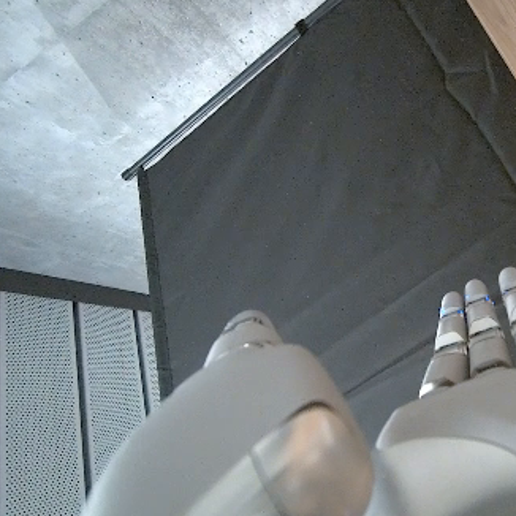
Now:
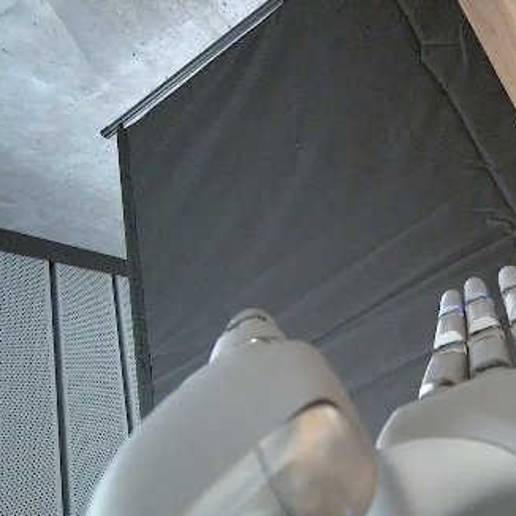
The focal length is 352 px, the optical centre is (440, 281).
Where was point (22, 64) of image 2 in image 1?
[46, 113]
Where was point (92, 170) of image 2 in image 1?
[113, 210]
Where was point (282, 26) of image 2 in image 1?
[300, 60]
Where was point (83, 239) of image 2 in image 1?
[105, 277]
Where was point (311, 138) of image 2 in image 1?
[335, 174]
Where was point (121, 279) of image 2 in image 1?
[142, 314]
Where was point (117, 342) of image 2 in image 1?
[139, 371]
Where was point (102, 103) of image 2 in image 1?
[122, 146]
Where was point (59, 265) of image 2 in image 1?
[82, 304]
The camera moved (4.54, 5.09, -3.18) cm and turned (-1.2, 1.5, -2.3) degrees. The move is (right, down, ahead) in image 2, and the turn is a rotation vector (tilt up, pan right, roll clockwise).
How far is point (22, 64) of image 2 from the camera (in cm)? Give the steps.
Match in image 1: (46, 113)
Lens distortion: small, but non-square pixels can throw off triangulation
Depth ≈ 83.0 cm
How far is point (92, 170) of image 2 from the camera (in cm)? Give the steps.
Match in image 1: (113, 210)
Lens distortion: small, but non-square pixels can throw off triangulation
Depth ≈ 111.9 cm
